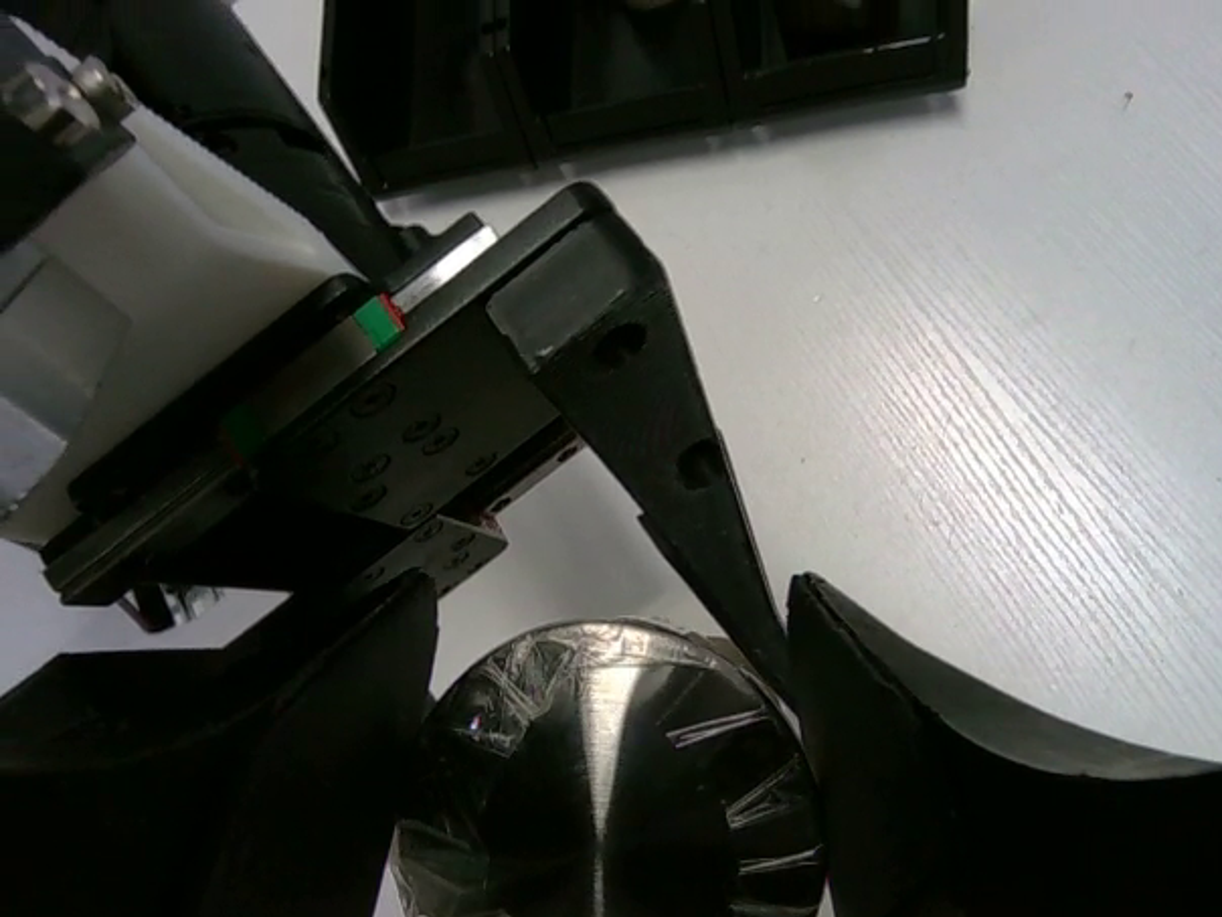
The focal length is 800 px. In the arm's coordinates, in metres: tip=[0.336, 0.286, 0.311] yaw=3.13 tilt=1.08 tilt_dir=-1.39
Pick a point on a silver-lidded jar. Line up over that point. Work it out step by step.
Silver-lidded jar: pixel (614, 814)
Going straight down, the gripper lands at: (817, 610)
Error right in the picture ≈ 0.008 m, after correcting for the viewing angle (in raw pixels, the point is left of the landing spot)
Error up in the picture ≈ -0.037 m
Picture right, in the arm's axes = (cos(yaw), sin(yaw)) = (cos(3.13), sin(3.13)) = (-1.000, 0.012)
Picture up, in the arm's axes = (-sin(yaw), cos(yaw)) = (-0.012, -1.000)
Move = error right × picture right + error up × picture up = 0.008 × (-1.000, 0.012) + (-0.037) × (-0.012, -1.000) = (-0.008, 0.037) m
New position = tip + move = (0.336, 0.286) + (-0.008, 0.037) = (0.328, 0.323) m
Length of the move = √((-0.008)² + 0.037²) = 0.038 m
Lined up to begin with (within 0.02 m)? 0.038 ≥ 0.02, so no
